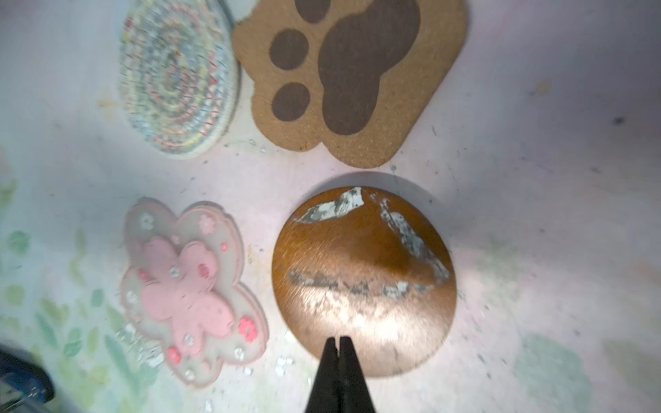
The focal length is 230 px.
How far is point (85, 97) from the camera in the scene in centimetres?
19.8

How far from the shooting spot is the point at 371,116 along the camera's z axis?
0.413 ft

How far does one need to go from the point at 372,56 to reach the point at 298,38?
45 mm

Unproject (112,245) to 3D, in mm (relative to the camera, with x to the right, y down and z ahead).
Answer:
(-208, 25, 216)

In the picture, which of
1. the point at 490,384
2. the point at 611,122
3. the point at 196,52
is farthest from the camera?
the point at 196,52

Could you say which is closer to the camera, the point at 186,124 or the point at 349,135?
the point at 349,135

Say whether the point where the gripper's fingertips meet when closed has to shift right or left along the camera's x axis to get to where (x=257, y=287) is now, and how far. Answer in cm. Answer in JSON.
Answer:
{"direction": "left", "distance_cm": 5.7}

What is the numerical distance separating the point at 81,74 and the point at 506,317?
0.352 metres

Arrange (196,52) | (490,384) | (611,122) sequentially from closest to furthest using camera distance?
(611,122)
(490,384)
(196,52)

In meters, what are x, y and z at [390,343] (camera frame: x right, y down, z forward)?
(0.032, 0.070, 0.137)

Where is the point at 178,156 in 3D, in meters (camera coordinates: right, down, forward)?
(-0.119, -0.042, 0.175)

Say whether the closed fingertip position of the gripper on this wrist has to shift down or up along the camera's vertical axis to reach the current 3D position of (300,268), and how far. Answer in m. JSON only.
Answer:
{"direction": "up", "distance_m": 0.020}

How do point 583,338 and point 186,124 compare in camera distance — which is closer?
point 583,338

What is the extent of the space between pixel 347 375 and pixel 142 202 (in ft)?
0.707

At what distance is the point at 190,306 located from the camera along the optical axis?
7.70 inches

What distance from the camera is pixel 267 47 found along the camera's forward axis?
0.140 m

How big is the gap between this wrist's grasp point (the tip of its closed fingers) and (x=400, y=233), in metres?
0.063

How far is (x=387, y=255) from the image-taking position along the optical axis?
12.9cm

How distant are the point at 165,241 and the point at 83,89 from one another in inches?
5.50

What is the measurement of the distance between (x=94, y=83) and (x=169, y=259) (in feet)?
0.491

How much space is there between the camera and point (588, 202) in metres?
0.107

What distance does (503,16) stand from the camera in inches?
4.21

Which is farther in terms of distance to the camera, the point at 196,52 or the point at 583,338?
the point at 196,52

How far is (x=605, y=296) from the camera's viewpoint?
110 millimetres

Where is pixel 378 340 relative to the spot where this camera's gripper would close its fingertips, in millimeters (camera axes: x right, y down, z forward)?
(26, 19, 44)

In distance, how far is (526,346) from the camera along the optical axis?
123mm

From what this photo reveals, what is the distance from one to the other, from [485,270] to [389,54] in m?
0.117
